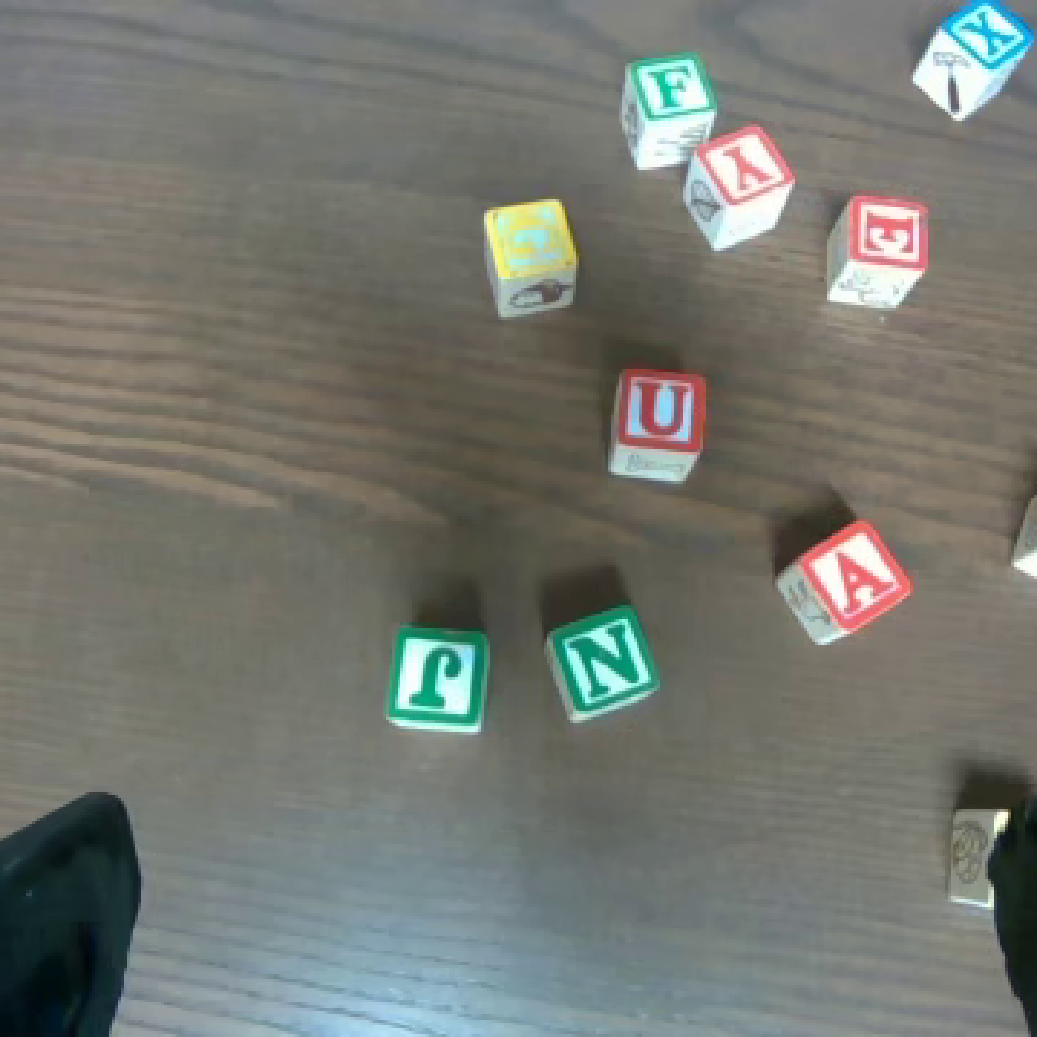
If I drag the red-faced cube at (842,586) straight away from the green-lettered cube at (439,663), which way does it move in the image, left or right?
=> right
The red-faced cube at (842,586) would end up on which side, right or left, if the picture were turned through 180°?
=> left
